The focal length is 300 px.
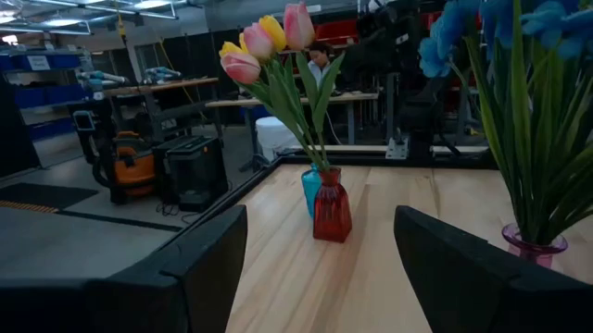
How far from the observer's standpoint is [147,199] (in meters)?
2.777

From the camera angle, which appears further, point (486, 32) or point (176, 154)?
point (176, 154)

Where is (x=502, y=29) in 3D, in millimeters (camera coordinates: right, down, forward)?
(114, -78, 165)

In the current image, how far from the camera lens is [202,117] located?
12.205 feet

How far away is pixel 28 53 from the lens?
12.982 feet

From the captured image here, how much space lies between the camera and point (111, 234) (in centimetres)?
223.0

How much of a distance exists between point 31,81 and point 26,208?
2.197 m

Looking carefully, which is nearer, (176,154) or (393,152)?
(393,152)

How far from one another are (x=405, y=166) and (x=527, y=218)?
22.12 inches

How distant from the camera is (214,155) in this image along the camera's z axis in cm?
263.2

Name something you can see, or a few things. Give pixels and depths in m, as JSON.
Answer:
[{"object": "orange shop vacuum", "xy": [134, 159], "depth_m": 2.617}]

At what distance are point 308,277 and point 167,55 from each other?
5.098m

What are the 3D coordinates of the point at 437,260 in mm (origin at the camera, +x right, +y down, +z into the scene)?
(37, 25, 80)

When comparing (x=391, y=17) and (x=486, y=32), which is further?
(x=391, y=17)

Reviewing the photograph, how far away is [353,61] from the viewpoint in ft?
1.646

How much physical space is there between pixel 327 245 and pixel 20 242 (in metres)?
2.807

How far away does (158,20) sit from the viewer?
4646 mm

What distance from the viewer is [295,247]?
46.6 centimetres
